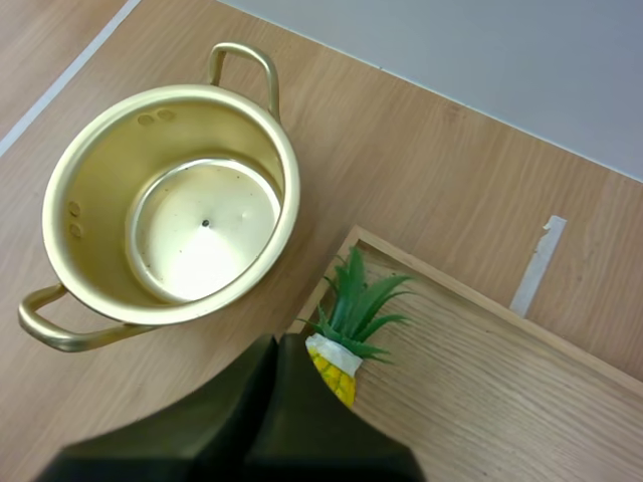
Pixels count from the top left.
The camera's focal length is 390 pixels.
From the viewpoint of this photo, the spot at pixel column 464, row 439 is two hundred forty-seven millimetres away.
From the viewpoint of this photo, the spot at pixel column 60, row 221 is two hundred forty-seven millimetres away.
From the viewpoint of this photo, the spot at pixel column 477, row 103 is three hundred twenty-seven millimetres away.
